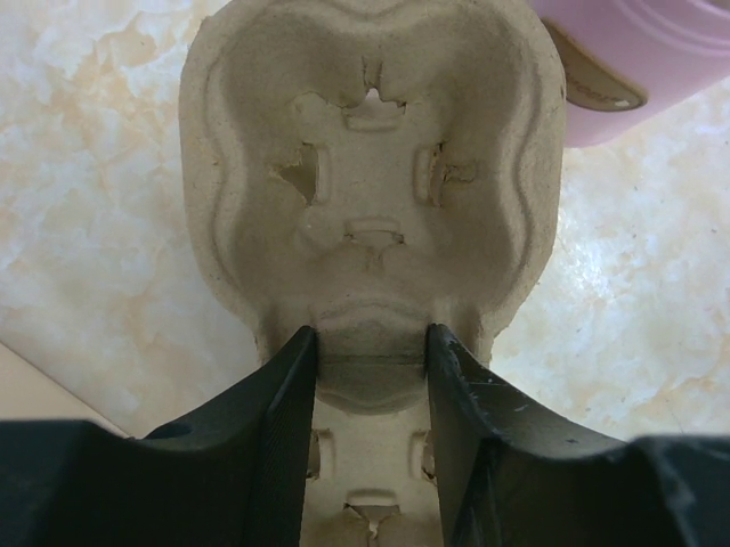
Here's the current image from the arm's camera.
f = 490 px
Of point 413,119 and point 687,348, the more distant from the viewpoint is point 687,348.
The Euclidean distance from point 504,109 to point 432,221 measures 5 centimetres.
From the viewpoint of this photo, point 601,112 is 23 centimetres away.
